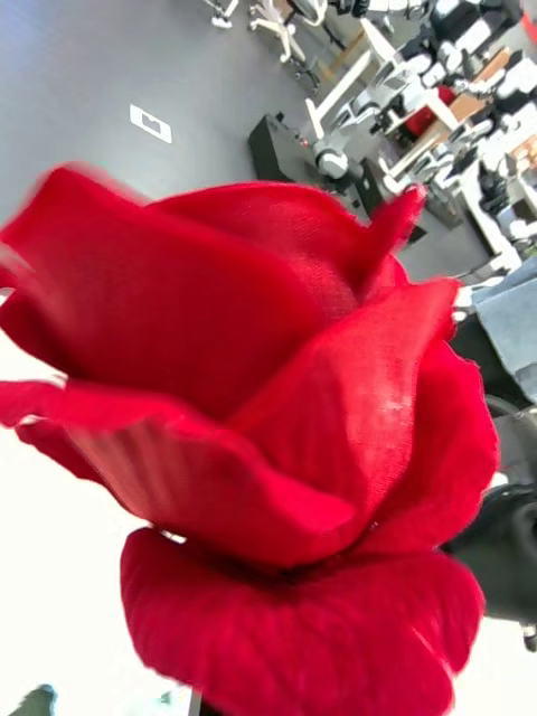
The spot at 423,170 or the spot at 33,636: which one is nearer the camera? Answer in JSON.
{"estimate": "spot at 33,636"}
The spot at 320,107 or the spot at 181,29: which one is nearer the camera? Answer in JSON.
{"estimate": "spot at 181,29"}
The spot at 194,169 or the spot at 264,3: which one is nearer the camera? Answer in JSON.
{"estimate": "spot at 194,169"}
How much distance separates the camera from the spot at 213,12 (cm)? Answer in JSON.
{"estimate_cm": 359}
Report the point-to-point distance between the spot at 194,169 and the spot at 423,170. (Unit: cm) Answer in JSON.
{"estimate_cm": 247}
